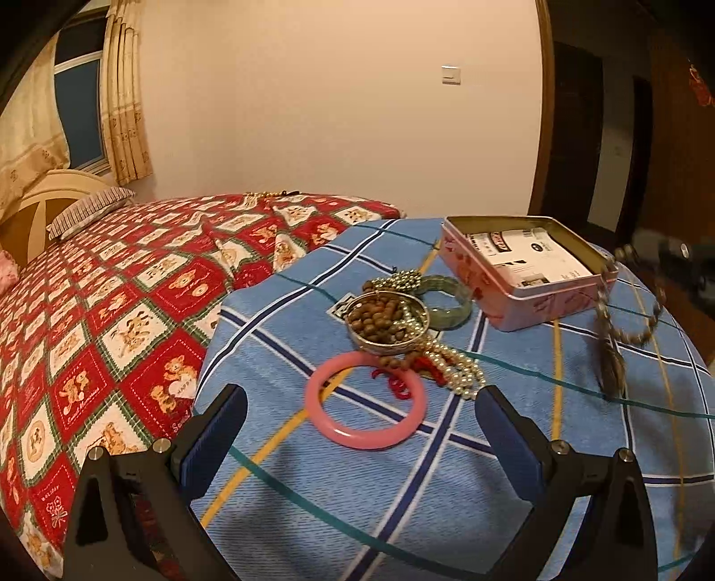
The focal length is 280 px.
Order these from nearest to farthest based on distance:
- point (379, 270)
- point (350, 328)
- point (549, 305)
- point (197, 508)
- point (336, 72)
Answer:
point (197, 508)
point (350, 328)
point (549, 305)
point (379, 270)
point (336, 72)

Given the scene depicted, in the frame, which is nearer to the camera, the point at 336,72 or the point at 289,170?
the point at 336,72

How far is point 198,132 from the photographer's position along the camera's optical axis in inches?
59.27

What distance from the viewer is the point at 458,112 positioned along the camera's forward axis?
99.8cm

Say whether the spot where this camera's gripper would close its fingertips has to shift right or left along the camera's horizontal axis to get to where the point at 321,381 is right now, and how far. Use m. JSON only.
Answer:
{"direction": "left", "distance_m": 0.027}

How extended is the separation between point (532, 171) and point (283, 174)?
1426 millimetres

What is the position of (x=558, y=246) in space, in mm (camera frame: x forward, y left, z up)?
(326, -295, 92)

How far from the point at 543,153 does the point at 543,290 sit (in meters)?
1.25

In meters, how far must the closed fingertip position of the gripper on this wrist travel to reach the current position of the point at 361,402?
0.05

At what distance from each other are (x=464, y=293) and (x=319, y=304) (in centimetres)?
13.7

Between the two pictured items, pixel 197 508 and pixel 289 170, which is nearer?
pixel 197 508

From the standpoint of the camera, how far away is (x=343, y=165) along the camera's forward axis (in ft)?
4.52

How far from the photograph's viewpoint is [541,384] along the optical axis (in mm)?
175

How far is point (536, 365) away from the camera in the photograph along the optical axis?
7.52 inches

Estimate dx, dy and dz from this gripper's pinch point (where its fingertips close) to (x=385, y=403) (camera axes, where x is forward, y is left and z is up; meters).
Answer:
(0.043, -0.017, -0.028)

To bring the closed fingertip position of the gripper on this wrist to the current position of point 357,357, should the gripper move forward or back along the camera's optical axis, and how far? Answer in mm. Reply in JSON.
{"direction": "forward", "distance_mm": 70}

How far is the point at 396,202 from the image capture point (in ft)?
4.62

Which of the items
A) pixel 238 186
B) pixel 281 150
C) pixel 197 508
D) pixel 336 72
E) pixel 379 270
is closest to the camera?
pixel 197 508

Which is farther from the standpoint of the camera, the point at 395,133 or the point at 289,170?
the point at 289,170

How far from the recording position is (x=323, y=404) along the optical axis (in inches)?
6.74

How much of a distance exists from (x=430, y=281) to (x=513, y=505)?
0.21 metres

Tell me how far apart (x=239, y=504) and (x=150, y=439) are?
112mm

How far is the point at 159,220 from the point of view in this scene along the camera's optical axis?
0.60 metres

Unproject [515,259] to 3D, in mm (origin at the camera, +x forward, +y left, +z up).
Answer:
(312, -200, 63)

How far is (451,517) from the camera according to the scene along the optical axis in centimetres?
10.5

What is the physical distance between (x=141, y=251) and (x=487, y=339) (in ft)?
2.07

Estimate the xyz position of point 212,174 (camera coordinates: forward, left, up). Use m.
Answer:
(1.710, 1.142, 1.025)
